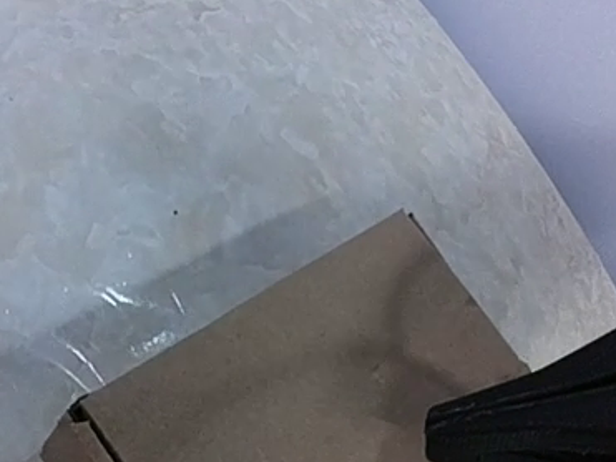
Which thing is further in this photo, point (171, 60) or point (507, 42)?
point (507, 42)

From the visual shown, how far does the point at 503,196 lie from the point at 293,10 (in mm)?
220

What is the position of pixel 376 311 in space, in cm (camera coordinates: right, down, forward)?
(2.6, 3.0, 21.9)

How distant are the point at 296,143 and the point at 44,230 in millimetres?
160

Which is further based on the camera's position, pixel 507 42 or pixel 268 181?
pixel 507 42

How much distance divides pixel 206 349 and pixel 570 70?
1.797ft

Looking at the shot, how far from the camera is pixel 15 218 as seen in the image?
0.677 feet

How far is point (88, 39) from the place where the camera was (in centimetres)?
27.6

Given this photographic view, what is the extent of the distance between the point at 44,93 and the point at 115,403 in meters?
0.16

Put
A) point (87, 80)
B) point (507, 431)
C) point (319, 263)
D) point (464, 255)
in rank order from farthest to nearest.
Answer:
point (464, 255), point (87, 80), point (319, 263), point (507, 431)

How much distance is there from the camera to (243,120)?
1.029 feet

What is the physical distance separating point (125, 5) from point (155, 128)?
91 mm

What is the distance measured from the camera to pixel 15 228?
0.20 meters

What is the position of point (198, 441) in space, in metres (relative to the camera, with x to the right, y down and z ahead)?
(-0.030, 0.057, 0.150)

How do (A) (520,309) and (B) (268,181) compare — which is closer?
(B) (268,181)

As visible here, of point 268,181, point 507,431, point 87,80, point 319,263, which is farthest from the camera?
point 268,181

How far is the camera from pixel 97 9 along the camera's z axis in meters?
0.29

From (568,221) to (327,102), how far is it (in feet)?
0.96

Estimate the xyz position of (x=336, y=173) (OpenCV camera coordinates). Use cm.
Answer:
(1.6, -3.3, 33.8)

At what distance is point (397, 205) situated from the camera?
0.36 m

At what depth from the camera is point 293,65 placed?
371mm

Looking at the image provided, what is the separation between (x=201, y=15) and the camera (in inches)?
13.41

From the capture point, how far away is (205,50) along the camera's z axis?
32.4cm
